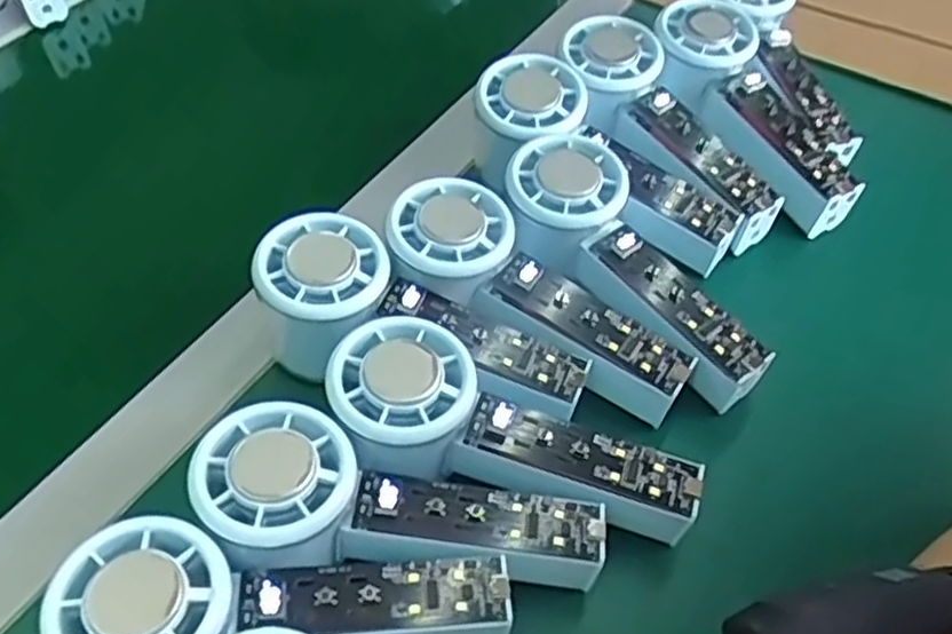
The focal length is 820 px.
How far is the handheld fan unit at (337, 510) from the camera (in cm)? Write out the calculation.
Edges: (186, 484), (603, 508)
Real span ~ 15.6 cm
Span in pixels = sqrt((603 - 186)**2 + (508 - 484)**2) = 418 px
Distance from the camera = focal length * real span / span in pixels = 820 * 15.6 / 418 = 30.6 cm
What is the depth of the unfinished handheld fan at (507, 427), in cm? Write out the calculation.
Edges: (324, 375), (703, 472)
Real span ~ 15.7 cm
Span in pixels = sqrt((703 - 324)**2 + (472 - 375)**2) = 391 px
Distance from the camera = focal length * real span / span in pixels = 820 * 15.7 / 391 = 32.9 cm
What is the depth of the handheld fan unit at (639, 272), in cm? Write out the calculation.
Edges: (510, 158), (767, 370)
Real span ~ 15.3 cm
Span in pixels = sqrt((767 - 510)**2 + (370 - 158)**2) = 333 px
Distance from the camera = focal length * real span / span in pixels = 820 * 15.3 / 333 = 37.7 cm
